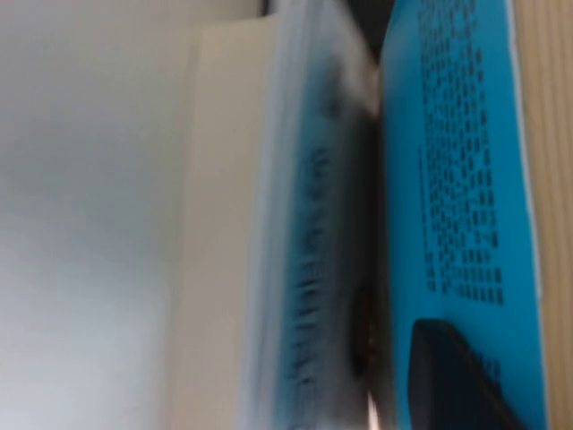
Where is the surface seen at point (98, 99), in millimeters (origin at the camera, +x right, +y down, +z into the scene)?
(-52, -35, 154)

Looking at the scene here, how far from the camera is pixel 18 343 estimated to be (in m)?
0.13

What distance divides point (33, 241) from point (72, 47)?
52 millimetres

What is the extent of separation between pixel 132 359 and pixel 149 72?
0.302 feet

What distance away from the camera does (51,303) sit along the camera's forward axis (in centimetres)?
14.1

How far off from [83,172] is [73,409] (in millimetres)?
65

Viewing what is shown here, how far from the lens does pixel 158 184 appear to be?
17.9 cm

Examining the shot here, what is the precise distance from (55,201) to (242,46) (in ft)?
0.26

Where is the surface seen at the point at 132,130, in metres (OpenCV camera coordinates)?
(-0.046, -0.028, 0.167)

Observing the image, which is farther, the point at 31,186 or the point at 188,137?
the point at 188,137

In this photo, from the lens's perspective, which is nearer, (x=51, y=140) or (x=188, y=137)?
(x=51, y=140)

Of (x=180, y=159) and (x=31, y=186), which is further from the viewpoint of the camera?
(x=180, y=159)

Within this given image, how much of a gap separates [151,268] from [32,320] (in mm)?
48

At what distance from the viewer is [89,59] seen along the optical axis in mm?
150

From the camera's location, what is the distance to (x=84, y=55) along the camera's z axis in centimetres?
14.8

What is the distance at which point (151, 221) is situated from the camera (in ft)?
0.58

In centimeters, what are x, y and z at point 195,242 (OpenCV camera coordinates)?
(-3.1, 0.7, 18.8)

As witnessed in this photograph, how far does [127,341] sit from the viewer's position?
16.9 cm

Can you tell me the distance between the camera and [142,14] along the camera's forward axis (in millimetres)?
170

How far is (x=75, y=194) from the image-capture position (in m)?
0.15
